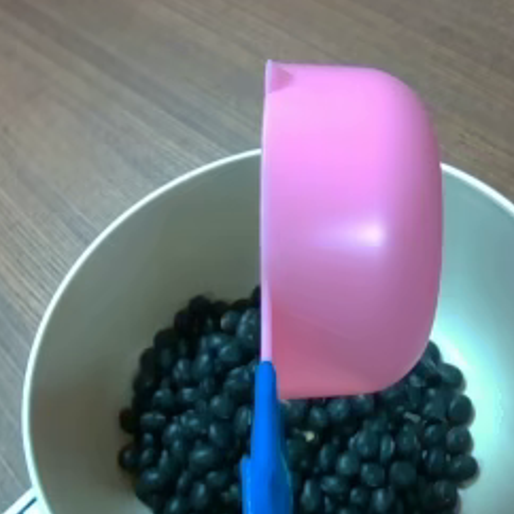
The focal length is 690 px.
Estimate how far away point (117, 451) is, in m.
0.24
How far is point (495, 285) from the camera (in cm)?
23.0
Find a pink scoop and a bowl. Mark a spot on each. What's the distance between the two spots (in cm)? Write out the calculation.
Pink scoop: pixel (353, 219), depth ≈ 12.8 cm
Bowl: pixel (173, 251), depth ≈ 25.2 cm
Offset in the image plane ≈ 5.5 cm
Depth offset = 25.2 - 12.8 = 12.4 cm
Straight-line distance = sqrt(offset in the image plane^2 + depth offset^2) = sqrt(5.5^2 + 12.4^2) = 13.6 cm
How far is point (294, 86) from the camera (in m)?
0.14
